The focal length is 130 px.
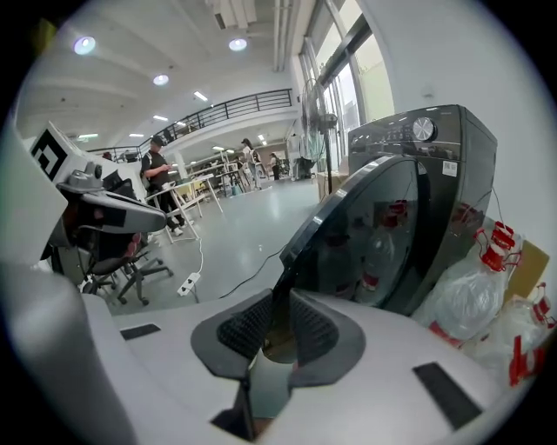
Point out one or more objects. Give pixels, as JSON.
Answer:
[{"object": "door", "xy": [365, 234]}]

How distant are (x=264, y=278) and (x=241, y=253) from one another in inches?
17.62

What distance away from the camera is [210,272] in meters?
1.07

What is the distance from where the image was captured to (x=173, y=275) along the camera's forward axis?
3.451 feet

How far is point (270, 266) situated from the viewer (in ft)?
3.45

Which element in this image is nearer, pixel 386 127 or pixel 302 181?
pixel 386 127

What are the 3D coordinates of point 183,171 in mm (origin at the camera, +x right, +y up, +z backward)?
(-4775, 2535, -5198)

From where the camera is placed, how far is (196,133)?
427.6 centimetres

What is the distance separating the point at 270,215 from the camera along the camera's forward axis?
6.691 ft

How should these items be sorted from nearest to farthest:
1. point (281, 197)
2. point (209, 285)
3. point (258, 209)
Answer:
point (209, 285) < point (258, 209) < point (281, 197)

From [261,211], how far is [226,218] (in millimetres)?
651

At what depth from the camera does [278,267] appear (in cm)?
103.0

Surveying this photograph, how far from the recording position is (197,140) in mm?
4500

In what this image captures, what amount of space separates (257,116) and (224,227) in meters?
4.79

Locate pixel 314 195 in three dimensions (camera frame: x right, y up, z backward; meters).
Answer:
(0.642, 0.595, -2.599)

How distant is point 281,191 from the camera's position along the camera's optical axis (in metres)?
3.42

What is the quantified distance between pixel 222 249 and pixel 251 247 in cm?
35.5

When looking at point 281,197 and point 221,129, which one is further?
point 221,129
